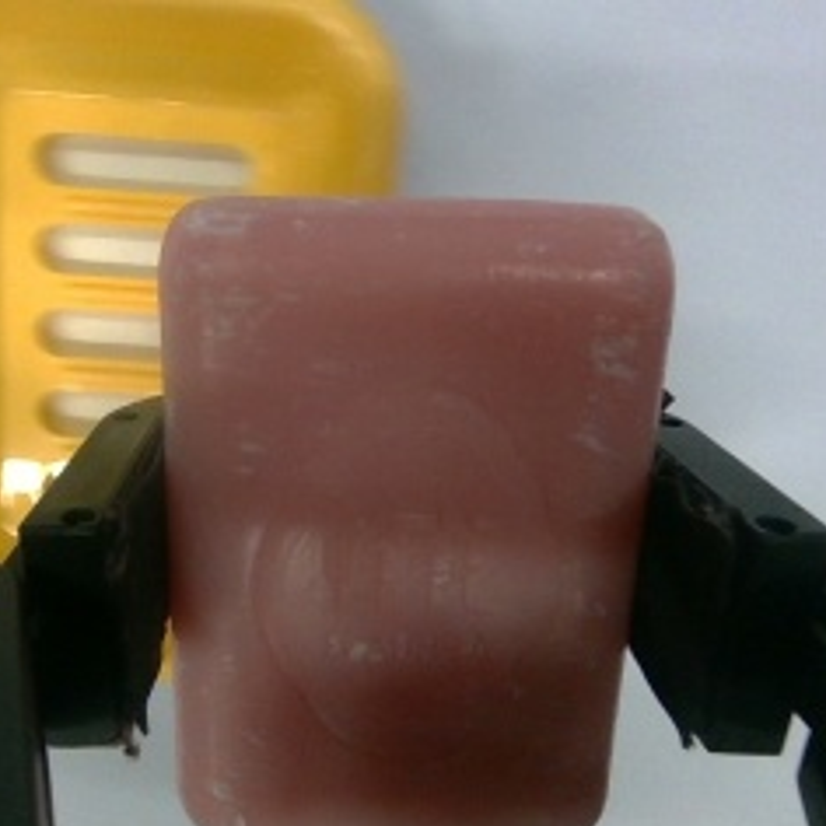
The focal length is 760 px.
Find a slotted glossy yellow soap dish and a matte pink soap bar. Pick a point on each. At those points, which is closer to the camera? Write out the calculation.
Slotted glossy yellow soap dish: pixel (113, 159), depth ≈ 15.1 cm
Matte pink soap bar: pixel (421, 526), depth ≈ 6.9 cm
Depths: 6.9 < 15.1
Answer: matte pink soap bar
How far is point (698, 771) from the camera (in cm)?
20.6
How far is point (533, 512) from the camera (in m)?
0.069
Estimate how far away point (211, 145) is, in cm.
15.0
